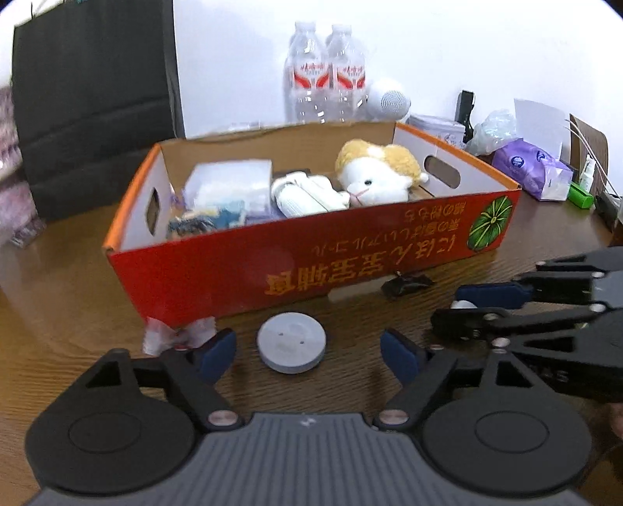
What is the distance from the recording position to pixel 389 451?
48 mm

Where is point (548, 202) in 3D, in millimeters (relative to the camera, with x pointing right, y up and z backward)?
(406, 101, -367)

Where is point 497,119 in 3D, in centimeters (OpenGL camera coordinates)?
(35.1, 26.9, -41.5)

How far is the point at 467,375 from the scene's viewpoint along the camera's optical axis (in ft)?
0.269

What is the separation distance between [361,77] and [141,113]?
1.084 ft

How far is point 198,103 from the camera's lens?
0.396m

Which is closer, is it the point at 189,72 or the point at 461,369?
the point at 461,369

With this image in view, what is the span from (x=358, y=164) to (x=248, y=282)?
0.580 feet

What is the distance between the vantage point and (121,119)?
27.7 cm

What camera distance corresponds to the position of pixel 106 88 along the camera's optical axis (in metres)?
0.245

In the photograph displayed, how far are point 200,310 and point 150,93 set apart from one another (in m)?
0.286

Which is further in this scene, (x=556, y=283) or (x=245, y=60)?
(x=245, y=60)

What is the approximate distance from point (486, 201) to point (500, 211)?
0.107 ft

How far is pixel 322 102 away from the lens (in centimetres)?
41.2

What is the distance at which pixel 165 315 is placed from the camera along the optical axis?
165 millimetres

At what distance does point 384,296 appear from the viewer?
0.206 m

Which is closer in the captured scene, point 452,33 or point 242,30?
point 242,30

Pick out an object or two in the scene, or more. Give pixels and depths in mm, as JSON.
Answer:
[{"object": "plush toy", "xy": [382, 171], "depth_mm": 270}, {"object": "white round disc", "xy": [291, 346], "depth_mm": 162}, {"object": "purple tissue pack", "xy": [537, 167], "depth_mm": 350}, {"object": "red cardboard box", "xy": [312, 269], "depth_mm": 182}, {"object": "crinkled wrapper", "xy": [175, 335], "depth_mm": 169}]
